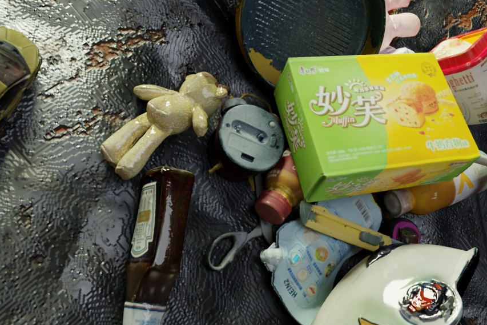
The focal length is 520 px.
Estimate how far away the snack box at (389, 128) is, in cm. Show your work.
Edge pixels: (283, 128), (468, 128)
Physical size ≈ 22.2 cm
Apparent size = 468 - 283 = 185 px
Depth = focal length · physical size / apparent size = 520 · 22.2 / 185 = 62.4 cm
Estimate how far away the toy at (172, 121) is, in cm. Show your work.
Edge pixels: (103, 157), (225, 85)
Physical size ≈ 15.6 cm
Apparent size = √((225 - 103)² + (157 - 85)²) = 142 px
Depth = focal length · physical size / apparent size = 520 · 15.6 / 142 = 57.1 cm
